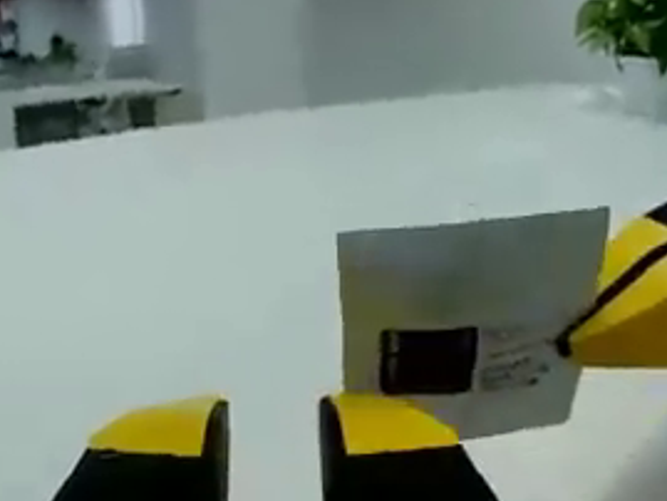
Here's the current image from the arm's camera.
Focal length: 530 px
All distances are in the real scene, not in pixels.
Compute the norm of the vector from the point at (x=618, y=48) to the point at (x=269, y=400).
Around 114.0 cm
Compute the norm of the vector from the point at (x=269, y=13) to the point at (x=494, y=469).
Around 278.2 cm
Compute the norm of the vector from the point at (x=593, y=155) to the point at (x=393, y=194).
Around 33.1 cm
The point at (x=150, y=8) and the point at (x=618, y=48): which is further from the camera?
The point at (x=150, y=8)
Say which is nearer to the lens: the point at (x=494, y=469) or the point at (x=269, y=400).
The point at (x=494, y=469)
Give me the range from the camera to the point at (x=269, y=13).
Around 257.8 cm
How far into the scene is the point at (x=593, y=155), counting from the camera?
Around 61.8 cm
